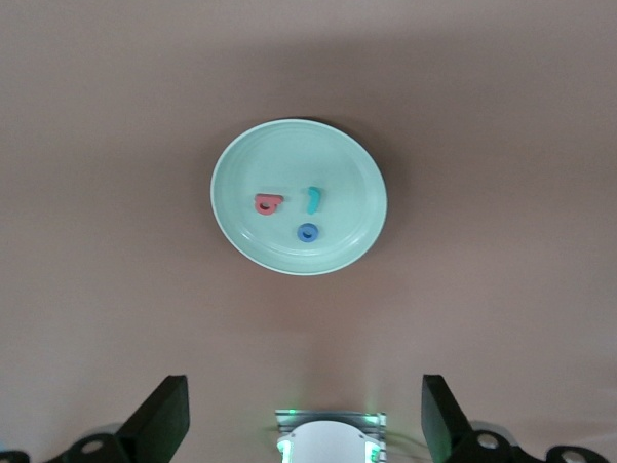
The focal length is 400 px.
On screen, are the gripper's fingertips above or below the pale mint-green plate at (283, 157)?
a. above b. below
b

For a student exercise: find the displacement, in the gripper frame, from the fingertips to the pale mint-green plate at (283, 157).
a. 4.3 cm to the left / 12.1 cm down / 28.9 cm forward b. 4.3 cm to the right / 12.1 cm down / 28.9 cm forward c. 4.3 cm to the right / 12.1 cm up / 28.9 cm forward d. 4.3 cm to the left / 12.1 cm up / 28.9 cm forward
d

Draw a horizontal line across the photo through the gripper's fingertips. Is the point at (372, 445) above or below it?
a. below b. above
a

